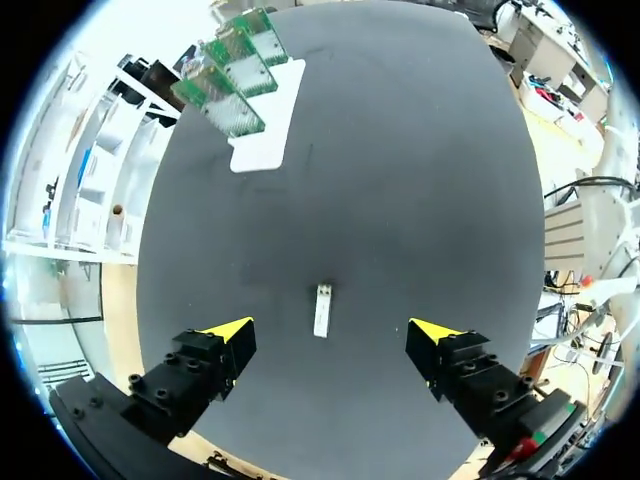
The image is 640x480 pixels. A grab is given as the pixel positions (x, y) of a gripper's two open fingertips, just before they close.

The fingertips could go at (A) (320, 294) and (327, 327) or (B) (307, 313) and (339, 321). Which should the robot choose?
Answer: B

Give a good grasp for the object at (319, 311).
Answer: [[307, 309], [340, 314]]

